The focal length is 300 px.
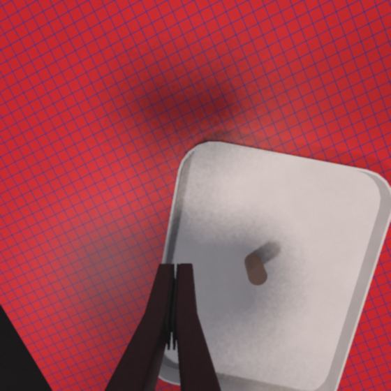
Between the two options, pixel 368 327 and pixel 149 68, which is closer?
pixel 149 68

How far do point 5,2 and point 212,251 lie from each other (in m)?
0.279

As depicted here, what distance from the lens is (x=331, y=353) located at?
0.955ft

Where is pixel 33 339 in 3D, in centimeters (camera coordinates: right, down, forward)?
(-16.6, 14.8, 31.0)

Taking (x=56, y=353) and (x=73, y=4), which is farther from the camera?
(x=56, y=353)

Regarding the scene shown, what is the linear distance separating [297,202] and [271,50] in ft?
0.427

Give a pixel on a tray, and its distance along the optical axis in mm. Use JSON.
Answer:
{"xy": [300, 254], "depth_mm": 276}

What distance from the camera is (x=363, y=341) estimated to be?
29.0cm

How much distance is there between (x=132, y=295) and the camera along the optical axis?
0.296 meters

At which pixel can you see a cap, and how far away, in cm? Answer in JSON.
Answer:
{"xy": [255, 269], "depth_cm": 24.8}

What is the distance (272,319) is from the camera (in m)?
0.288

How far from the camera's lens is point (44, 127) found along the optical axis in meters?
0.272

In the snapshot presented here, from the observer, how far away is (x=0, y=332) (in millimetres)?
587

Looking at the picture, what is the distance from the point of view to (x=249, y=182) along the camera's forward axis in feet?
0.877

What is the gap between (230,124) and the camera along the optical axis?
0.262m

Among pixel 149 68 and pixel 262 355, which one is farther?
pixel 262 355

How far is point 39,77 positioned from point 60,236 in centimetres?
14.4

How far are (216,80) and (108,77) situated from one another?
0.093 meters

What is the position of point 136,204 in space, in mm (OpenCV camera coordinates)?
(-54, 9, 280)
